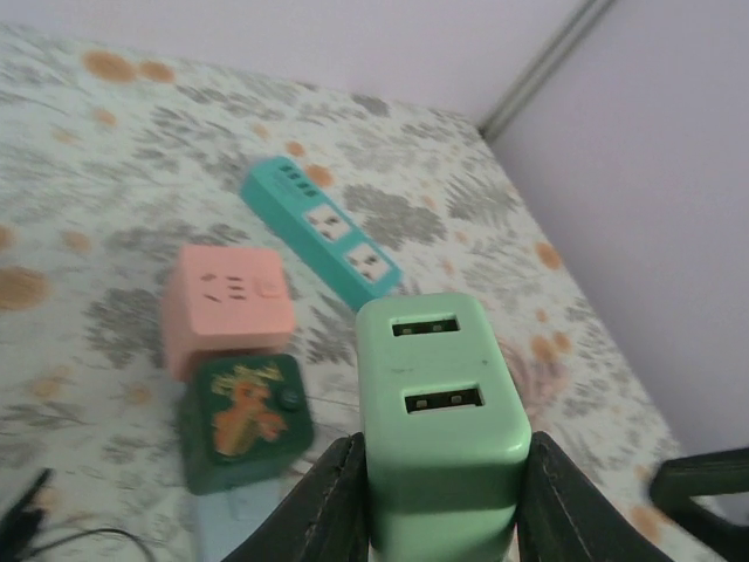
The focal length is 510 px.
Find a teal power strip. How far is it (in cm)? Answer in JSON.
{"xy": [445, 422], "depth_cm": 8.1}
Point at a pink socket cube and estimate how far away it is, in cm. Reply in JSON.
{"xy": [227, 313], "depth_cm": 27.9}
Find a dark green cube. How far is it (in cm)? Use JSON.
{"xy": [245, 422], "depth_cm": 25.1}
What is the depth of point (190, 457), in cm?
25.7
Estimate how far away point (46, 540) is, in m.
0.249
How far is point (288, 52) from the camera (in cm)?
55.6
